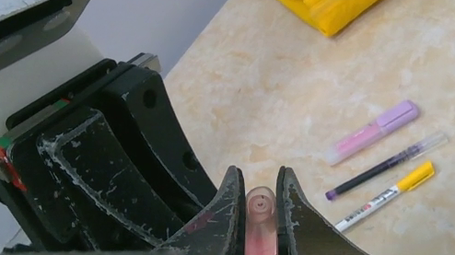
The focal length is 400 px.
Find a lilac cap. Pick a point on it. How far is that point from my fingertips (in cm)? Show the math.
Where the fingertips would meet: pixel (265, 176), depth ≈ 14.9 cm
Lilac cap: pixel (404, 111), depth ≈ 43.9 cm
Forward = object depth - fingertip depth = 43.9 - 14.9 = 29.0 cm
Right of the fingertips ≈ 14.5 cm
Down from the fingertips ≈ -3.1 cm
Distance = sqrt(forward^2 + right^2 + down^2) = sqrt(29.0^2 + 14.5^2 + (-3.1)^2) = 32.6 cm
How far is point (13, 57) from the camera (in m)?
0.129
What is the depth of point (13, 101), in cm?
13.7
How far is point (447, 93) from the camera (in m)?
0.443
